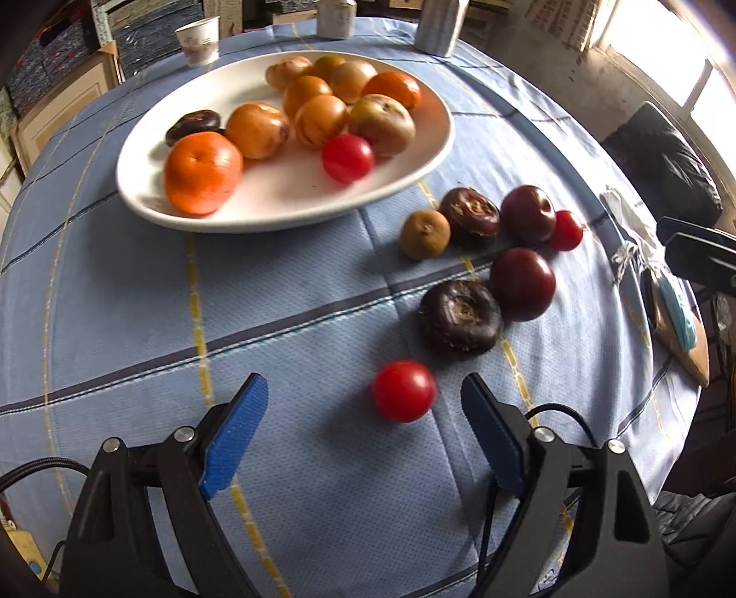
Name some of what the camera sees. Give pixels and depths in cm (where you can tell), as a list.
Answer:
- dark chestnut-like fruit [460,316]: 12.5 cm
- tabletop [115,322]
- white plate [285,216]: 11.4 cm
- plum [522,282]: 12.6 cm
- small red tomato [404,390]: 10.8 cm

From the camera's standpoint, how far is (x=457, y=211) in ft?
0.50

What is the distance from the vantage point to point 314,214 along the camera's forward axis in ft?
0.39

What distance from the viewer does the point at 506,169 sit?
206 millimetres

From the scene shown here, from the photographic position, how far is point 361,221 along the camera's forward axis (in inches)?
6.48

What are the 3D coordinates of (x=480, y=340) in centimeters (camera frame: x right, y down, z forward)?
(5.2, 1.6, 11.9)

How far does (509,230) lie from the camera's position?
0.544 feet

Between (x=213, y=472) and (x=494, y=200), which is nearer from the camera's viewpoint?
(x=213, y=472)

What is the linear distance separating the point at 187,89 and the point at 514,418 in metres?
0.34

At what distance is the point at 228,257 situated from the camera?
14.7 centimetres

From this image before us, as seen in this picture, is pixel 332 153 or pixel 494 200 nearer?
pixel 332 153

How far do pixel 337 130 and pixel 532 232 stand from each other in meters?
0.14

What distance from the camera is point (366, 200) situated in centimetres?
12.4

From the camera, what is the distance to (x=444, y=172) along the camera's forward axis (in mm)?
191

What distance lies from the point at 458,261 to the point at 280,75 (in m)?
0.22

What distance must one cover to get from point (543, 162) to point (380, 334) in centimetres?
25.4

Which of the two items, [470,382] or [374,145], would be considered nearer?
[470,382]

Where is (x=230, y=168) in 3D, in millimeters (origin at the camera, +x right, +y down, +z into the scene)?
(-70, -71, 124)
